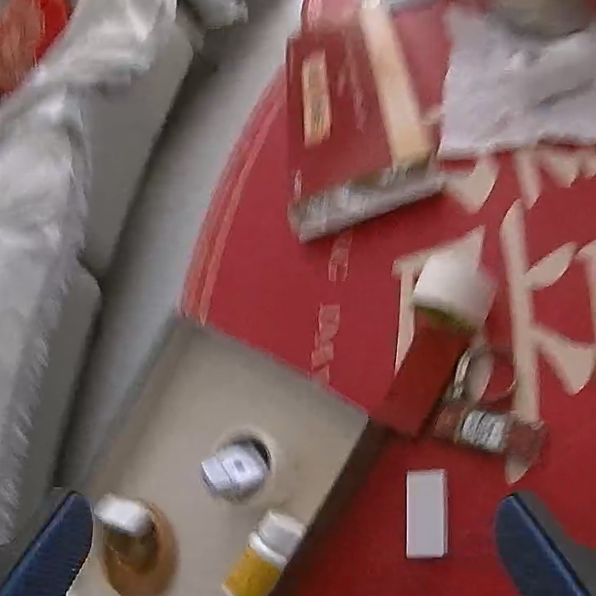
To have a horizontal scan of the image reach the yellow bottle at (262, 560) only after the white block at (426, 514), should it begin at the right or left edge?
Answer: Right.
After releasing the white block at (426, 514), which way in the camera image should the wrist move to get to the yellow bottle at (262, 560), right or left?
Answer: Left.
